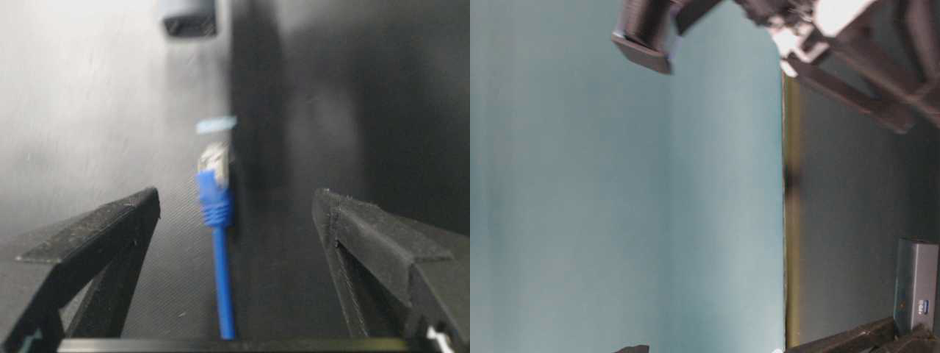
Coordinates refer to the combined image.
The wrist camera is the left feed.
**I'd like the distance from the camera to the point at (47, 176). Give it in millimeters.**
230 mm.

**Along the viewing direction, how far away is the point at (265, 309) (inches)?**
7.7 in.

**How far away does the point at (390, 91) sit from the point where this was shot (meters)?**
0.226 m.

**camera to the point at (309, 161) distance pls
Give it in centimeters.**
21.8 cm.

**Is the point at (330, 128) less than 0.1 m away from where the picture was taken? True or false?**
False.

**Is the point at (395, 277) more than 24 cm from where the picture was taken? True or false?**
False.

